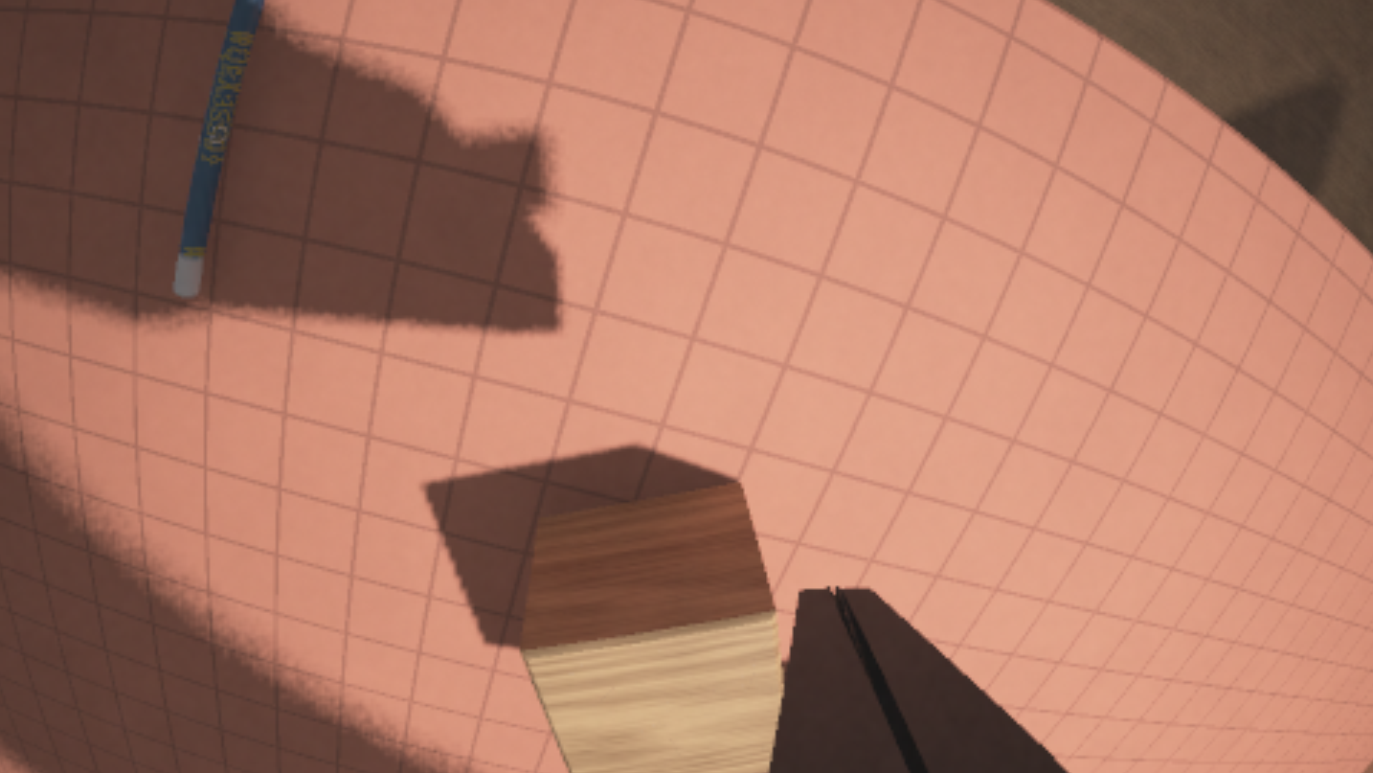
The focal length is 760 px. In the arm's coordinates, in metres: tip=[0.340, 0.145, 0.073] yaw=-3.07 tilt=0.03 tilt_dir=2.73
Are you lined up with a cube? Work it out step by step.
Cube: at (656, 642)
Spot straight below the gripper: (740, 386)
Gap right in the image ≈ -0.024 m
Gap up in the image ≈ -0.034 m
Image right, in the arm's axes = (cos(yaw), sin(yaw)) = (cos(-3.07), sin(-3.07)) = (-0.997, -0.072)
Image up, in the arm's axes = (-sin(yaw), cos(yaw)) = (0.072, -0.997)
Move = gap right × image right + gap up × image up = -0.024 × (-0.997, -0.072) + (-0.034) × (0.072, -0.997) = (0.021, 0.036) m
Target = tip + move = (0.340, 0.145) + (0.021, 0.036) = (0.361, 0.181) m
Distance to move = √(0.021² + 0.036²) = 0.042 m
Lined up (within 0.02 m)? 0.042 ≥ 0.02, so no
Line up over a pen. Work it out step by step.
Pen: at (234, 76)
Spot straight below the gripper: (740, 386)
Gap right in the image ≈ -0.119 m
Gap up in the image ≈ 0.086 m
Image right, in the arm's axes = (cos(yaw), sin(yaw)) = (cos(-3.07), sin(-3.07)) = (-0.997, -0.072)
Image up, in the arm's axes = (-sin(yaw), cos(yaw)) = (0.072, -0.997)
Move = gap right × image right + gap up × image up = -0.119 × (-0.997, -0.072) + 0.086 × (0.072, -0.997) = (0.125, -0.077) m
Target = tip + move = (0.340, 0.145) + (0.125, -0.077) = (0.465, 0.068) m
Distance to move = √(0.125² + (-0.077)²) = 0.147 m
Lined up before moving (within 0.02 m)? 0.147 ≥ 0.02, so no
